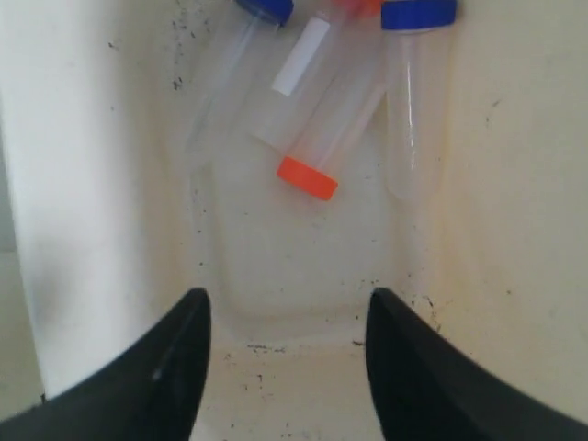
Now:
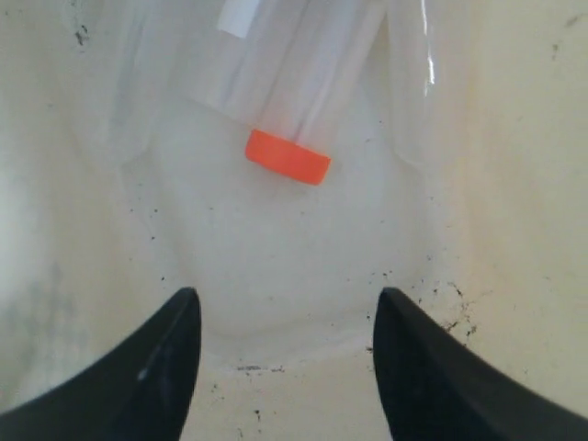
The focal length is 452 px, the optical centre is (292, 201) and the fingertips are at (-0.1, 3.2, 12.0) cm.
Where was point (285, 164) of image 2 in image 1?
[305, 183]
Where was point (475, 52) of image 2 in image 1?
[446, 119]
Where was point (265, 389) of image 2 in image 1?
[269, 363]
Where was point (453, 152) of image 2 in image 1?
[430, 191]
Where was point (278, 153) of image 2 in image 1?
[301, 174]
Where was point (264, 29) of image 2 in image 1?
[303, 91]
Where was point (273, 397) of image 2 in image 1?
[274, 371]
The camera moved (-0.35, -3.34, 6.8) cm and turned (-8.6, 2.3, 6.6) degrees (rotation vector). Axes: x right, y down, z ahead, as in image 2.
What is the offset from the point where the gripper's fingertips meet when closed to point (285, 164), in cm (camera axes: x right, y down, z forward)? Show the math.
Match in image 1: (305, 183)
Lens distortion: small
With the camera's turn undone = (305, 183) rotated by (8.6, -2.3, -6.6) degrees = (281, 114)
Disparity in y = 114 - 164 = -50 px
Pixels from centre = 114 - 201 = -87 px
Depth = (focal length * move down - pixels from centre * move ahead) / disparity = (452 * (-3.34) - (-87) * 6.8) / (-50) = (-1509.68 - (-591.6)) / (-50) = -918.08 / (-50) = 18.4 cm
Right of the camera = (x - centre x) * depth / focal length = (285 - 292) * 18.4 / 452 = -0.3 cm
Down from the camera = (y - centre y) * depth / focal length = (164 - 201) * 18.4 / 452 = -1.5 cm
From the fingertips = (right, down, depth) - fingertips = (-0.3, -1.5, 18.4) - (-0.1, 3.2, 12.0) = (-0.2, -4.7, 6.4) cm
Between the fingers? no
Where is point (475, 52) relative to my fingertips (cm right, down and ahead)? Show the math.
Match in image 1: (446, 119)
Lens distortion: small
With the camera's turn undone = (446, 119) rotated by (8.6, -2.3, -6.6) degrees = (417, 31)
Disparity in x = 417 - 475 = -58 px
Pixels from centre = 417 - 292 = 125 px
Depth = (focal length * move right - pixels from centre * move ahead) / disparity = (452 * (-0.35) - 125 * 6.8) / (-58) = (-158.2 - 850) / (-58) = -1008.2 / (-58) = 17.4 cm
Right of the camera = (x - centre x) * depth / focal length = (475 - 292) * 17.4 / 452 = 7.0 cm
Down from the camera = (y - centre y) * depth / focal length = (52 - 201) * 17.4 / 452 = -5.7 cm
From the fingertips = (right, down, depth) - fingertips = (7.0, -5.7, 17.4) - (-0.1, 3.2, 12.0) = (7.1, -8.9, 5.4) cm
Between the fingers? no
